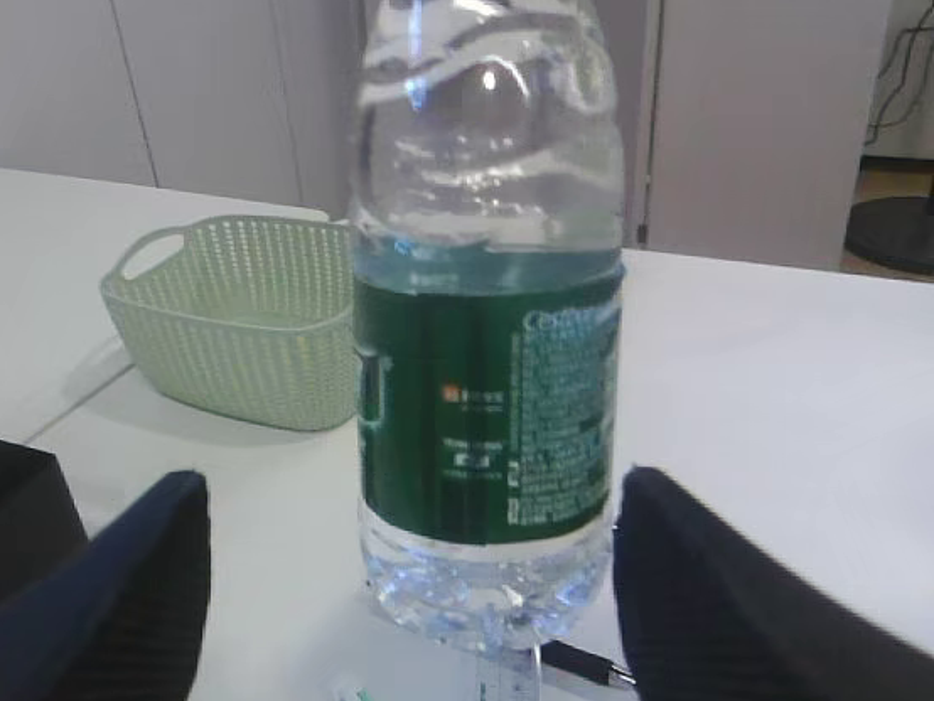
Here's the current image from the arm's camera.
the dark pen approach-axis distance ahead of gripper: 8 inches
the dark pen left/right from fingers: Right by 4 inches
